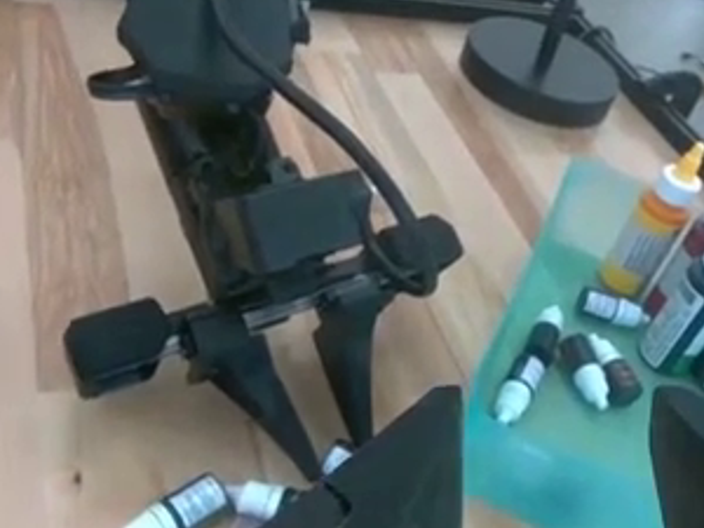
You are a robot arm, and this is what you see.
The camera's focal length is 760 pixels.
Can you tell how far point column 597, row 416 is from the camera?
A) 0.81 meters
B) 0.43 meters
B

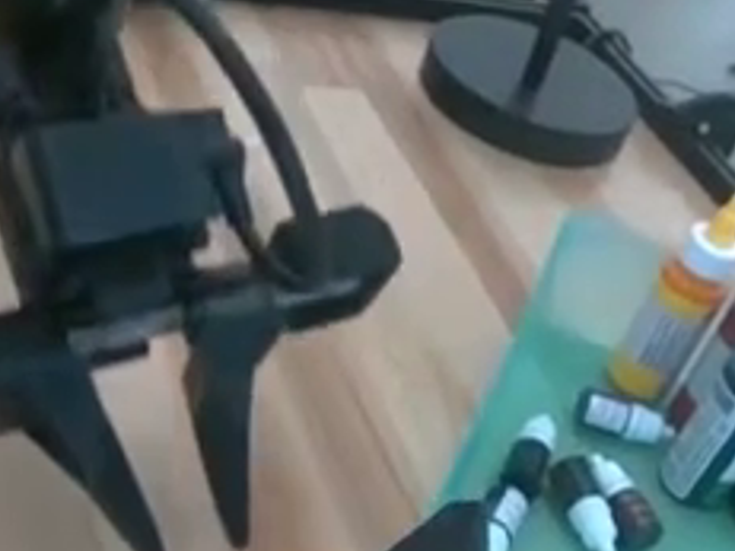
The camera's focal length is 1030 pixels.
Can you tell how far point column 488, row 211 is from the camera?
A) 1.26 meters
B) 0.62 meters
B

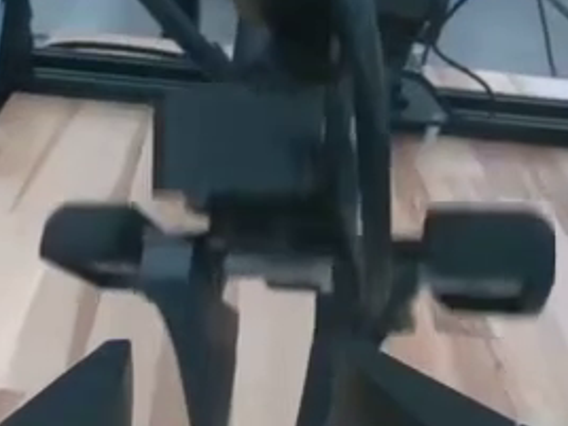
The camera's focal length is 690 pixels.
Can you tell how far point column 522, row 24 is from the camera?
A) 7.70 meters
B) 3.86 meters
B

